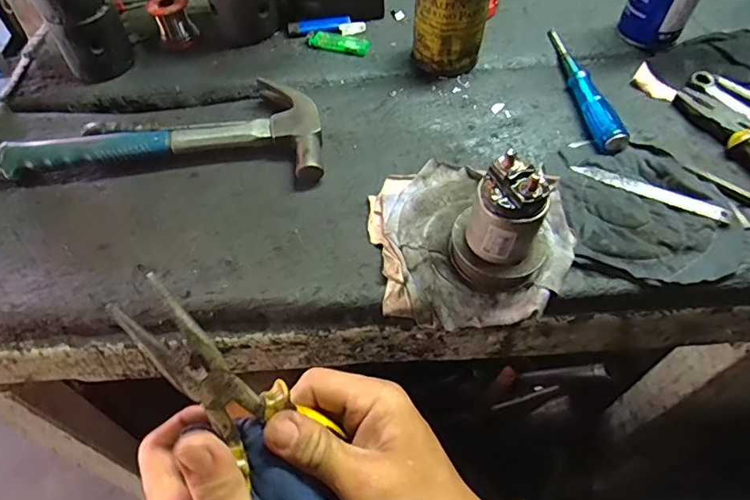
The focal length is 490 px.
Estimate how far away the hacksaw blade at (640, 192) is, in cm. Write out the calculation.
Edge pixels: (571, 166), (731, 220)
Actual size across the line of sight ≈ 14.7 cm
Size in pixels = √((731 − 571)² + (220 − 166)²) = 169 px
Depth = focal length × actual size ÷ size in pixels = 490 × 14.7 ÷ 169 = 42.6 cm
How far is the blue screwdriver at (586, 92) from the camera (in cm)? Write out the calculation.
Edge pixels: (547, 31), (621, 151)
Actual size across the line of sight ≈ 14.6 cm
Size in pixels = √((621 − 547)² + (151 − 31)²) = 141 px
Depth = focal length × actual size ÷ size in pixels = 490 × 14.6 ÷ 141 = 50.7 cm
